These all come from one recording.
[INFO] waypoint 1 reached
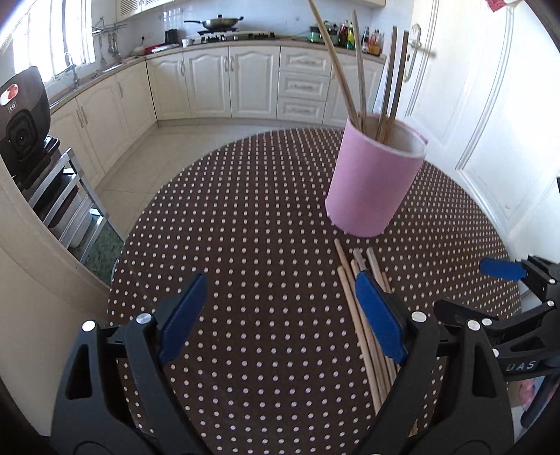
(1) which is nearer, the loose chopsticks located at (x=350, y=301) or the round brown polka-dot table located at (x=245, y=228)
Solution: The loose chopsticks is closer.
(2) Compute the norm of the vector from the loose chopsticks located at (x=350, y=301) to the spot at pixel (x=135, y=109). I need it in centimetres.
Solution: approx 201.9 cm
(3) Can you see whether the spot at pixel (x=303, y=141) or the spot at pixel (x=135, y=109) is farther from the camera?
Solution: The spot at pixel (x=135, y=109) is further away.
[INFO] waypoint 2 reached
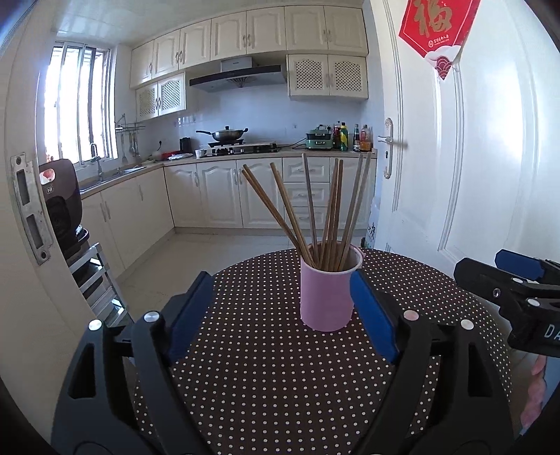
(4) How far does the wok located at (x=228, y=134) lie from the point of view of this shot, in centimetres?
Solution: Maybe 194.6 cm.
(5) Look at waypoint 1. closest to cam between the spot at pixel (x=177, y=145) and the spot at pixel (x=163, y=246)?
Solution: The spot at pixel (x=163, y=246), I think.
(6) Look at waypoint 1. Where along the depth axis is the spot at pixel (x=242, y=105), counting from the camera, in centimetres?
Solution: It's roughly 166.2 cm from the lens.
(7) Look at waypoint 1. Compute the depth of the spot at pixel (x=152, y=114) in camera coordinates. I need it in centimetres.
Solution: Roughly 162.1 cm.
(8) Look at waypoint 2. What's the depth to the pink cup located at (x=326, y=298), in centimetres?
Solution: 24.9 cm, roughly.
